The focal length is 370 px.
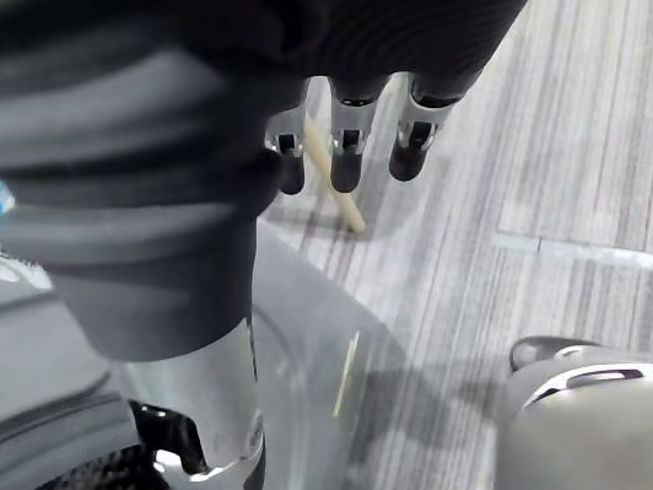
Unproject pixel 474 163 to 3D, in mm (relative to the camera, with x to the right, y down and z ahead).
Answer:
(240, -131, 630)

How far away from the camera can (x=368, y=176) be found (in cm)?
68.7

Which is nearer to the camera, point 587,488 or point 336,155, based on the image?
point 587,488

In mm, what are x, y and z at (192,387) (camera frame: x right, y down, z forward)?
(-23, 24, 60)

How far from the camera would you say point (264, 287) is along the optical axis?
0.257m

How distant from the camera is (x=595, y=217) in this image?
0.546 metres

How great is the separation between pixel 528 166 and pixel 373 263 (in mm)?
279

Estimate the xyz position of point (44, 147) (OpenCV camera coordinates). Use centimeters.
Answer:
(-3.3, -1.1, 4.3)

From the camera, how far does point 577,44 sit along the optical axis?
0.646 metres

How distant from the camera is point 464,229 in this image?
0.597 metres

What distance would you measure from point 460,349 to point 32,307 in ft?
1.727

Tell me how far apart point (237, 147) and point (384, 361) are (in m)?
0.556

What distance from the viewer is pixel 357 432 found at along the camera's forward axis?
538mm

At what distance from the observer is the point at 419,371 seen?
54.2cm

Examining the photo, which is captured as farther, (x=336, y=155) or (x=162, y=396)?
(x=336, y=155)

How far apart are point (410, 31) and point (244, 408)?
2.95 inches

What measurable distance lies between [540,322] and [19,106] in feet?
1.942

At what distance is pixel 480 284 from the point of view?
0.560 meters

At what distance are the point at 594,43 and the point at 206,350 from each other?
81.1 cm

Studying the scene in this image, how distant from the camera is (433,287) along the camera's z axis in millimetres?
579

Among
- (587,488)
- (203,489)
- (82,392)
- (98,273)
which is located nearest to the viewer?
(98,273)

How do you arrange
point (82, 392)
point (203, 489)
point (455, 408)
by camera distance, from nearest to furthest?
1. point (203, 489)
2. point (82, 392)
3. point (455, 408)
